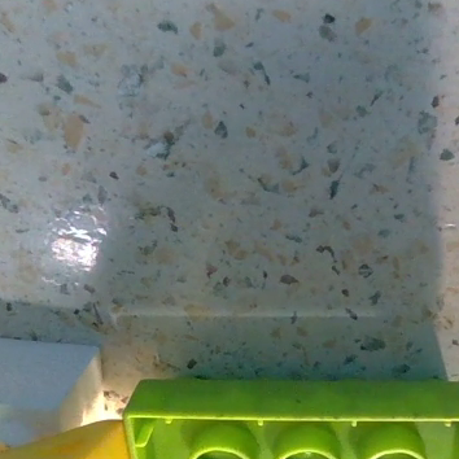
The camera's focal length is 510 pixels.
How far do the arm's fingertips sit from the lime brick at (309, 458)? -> Estimated at 6 millimetres.
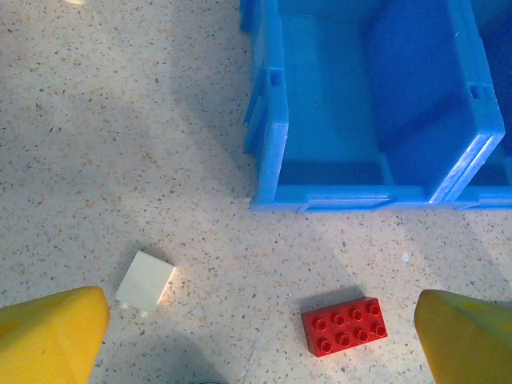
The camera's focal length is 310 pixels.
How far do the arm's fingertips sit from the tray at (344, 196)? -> Estimated at 167 millimetres.
